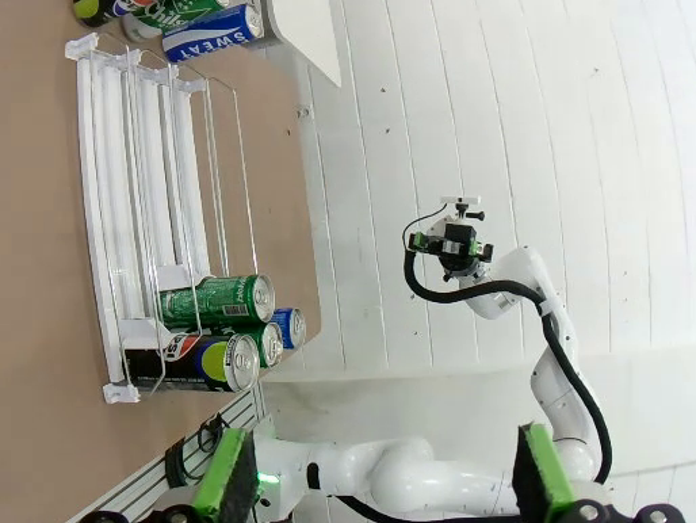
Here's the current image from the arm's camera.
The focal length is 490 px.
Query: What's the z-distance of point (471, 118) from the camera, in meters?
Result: 1.811 m
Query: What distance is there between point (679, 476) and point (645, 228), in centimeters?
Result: 109.5 cm
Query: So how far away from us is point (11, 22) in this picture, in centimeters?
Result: 33.9 cm
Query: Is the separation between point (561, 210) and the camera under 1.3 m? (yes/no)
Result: no
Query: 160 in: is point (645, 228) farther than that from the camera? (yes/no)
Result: no
